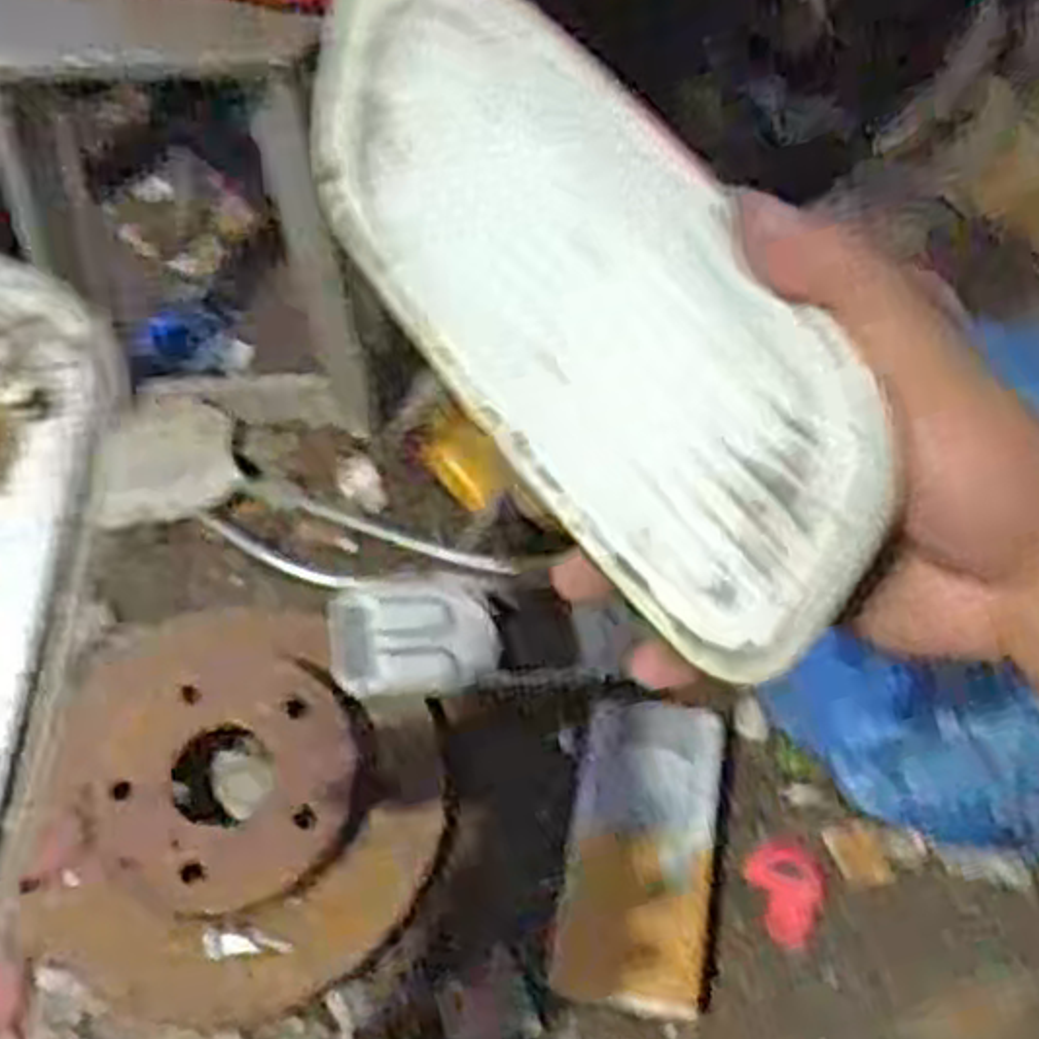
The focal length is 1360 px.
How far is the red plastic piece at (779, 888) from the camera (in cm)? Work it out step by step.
Endpoints: (786, 838), (787, 950)
Real size: about 6.5 cm
Apparent size = sqrt((787 - 786)^2 + (950 - 838)^2) = 112 px
Depth = focal length * real size / apparent size = 1360 * 6.5 / 112 = 78.9 cm
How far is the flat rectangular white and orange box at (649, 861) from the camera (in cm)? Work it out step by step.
Endpoints: (663, 702), (627, 1013)
Real size: about 18.2 cm
Apparent size = sqrt((663 - 627)^2 + (1013 - 702)^2) = 313 px
Depth = focal length * real size / apparent size = 1360 * 18.2 / 313 = 79.1 cm
